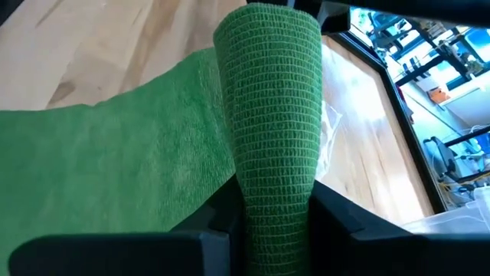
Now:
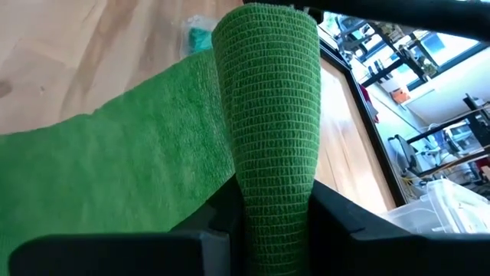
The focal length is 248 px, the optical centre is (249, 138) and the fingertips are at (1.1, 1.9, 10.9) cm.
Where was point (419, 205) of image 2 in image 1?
[463, 212]
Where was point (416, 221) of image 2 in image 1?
[457, 230]
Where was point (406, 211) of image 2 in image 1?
[446, 219]
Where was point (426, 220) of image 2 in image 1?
[471, 229]
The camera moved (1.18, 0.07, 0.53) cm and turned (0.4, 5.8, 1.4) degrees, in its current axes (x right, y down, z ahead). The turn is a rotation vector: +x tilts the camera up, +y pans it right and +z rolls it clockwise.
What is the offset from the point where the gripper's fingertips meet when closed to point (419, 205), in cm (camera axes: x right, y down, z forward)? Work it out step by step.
In image 1: (463, 212)
Lens distortion: small
Corrected for the turn = (463, 212) rotated by (-0.4, -5.8, -1.4) degrees = (425, 204)
Shift in x = 425 - 419 = 6 px, too small to triangulate
Estimated depth ~ 27.9 cm
Right of the camera ~ 19.4 cm
Down from the camera ~ 7.5 cm
From the fingertips = (right, down, depth) - fingertips = (19.4, 7.5, 27.9) - (1.1, 1.9, 10.9) = (18.3, 5.6, 17.0) cm
Between the fingers? no
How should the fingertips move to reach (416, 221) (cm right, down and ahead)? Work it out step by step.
In image 1: (457, 230)
Lens distortion: small
Corrected for the turn = (457, 230) rotated by (-0.4, -5.8, -1.4) degrees = (420, 221)
Shift in x = 420 - 416 = 4 px, too small to triangulate
Estimated depth ~ 27.9 cm
Right of the camera ~ 19.0 cm
Down from the camera ~ 9.4 cm
From the fingertips = (right, down, depth) - fingertips = (19.0, 9.4, 27.9) - (1.1, 1.9, 10.9) = (17.9, 7.5, 17.0) cm
Between the fingers? no
